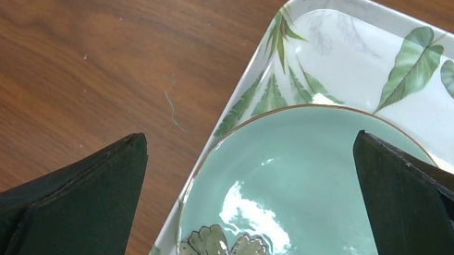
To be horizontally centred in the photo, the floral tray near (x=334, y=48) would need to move left.
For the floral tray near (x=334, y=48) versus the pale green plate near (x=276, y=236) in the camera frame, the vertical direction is up.
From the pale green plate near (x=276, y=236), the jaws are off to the left as seen in the photo.
